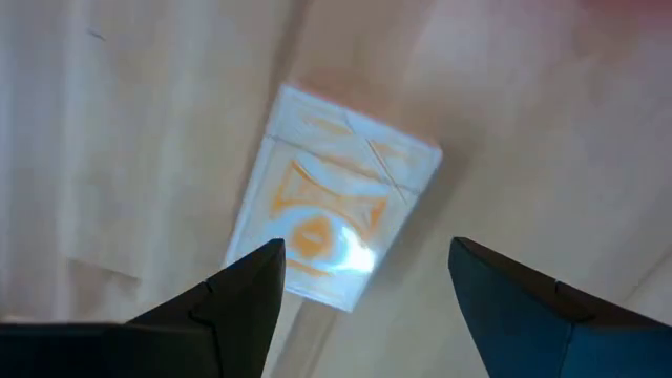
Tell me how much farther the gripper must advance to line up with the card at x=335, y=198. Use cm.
3.7 cm.
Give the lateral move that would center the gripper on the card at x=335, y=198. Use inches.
Left: 0.5 in.
